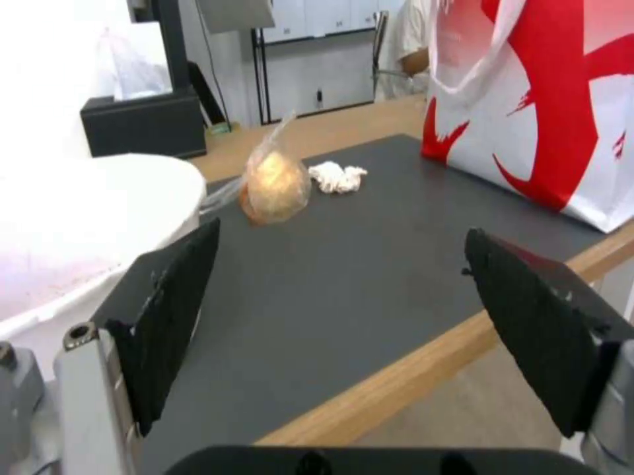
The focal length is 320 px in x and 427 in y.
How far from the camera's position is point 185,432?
21.3cm

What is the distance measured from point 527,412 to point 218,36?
120.51 inches

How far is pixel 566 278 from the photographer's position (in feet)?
0.29

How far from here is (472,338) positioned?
0.26m

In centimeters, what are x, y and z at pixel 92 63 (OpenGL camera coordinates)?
(-44.9, 26.7, -63.7)

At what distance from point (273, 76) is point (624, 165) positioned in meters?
3.36

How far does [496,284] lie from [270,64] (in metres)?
3.52

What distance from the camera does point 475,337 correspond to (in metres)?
0.26

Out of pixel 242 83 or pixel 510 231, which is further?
pixel 242 83

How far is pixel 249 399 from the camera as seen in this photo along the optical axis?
9.04 inches

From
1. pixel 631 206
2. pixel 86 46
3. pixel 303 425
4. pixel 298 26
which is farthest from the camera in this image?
pixel 298 26

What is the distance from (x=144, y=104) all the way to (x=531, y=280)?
0.65 meters

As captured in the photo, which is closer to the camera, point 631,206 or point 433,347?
point 433,347

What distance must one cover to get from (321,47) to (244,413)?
372.1 cm

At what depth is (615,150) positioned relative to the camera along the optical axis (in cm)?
33.0

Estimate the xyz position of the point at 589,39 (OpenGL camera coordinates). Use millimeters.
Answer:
(267, 147, -310)

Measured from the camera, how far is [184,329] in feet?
0.33

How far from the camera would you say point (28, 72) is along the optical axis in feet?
1.98

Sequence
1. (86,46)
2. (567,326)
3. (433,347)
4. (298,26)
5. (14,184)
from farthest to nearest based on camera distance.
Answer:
(298,26) > (86,46) > (14,184) > (433,347) > (567,326)

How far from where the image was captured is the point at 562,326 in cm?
8.0

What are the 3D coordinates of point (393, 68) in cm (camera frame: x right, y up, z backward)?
(54.4, 90.5, -225.4)

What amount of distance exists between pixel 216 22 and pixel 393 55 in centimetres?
120.5

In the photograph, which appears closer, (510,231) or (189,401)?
(189,401)
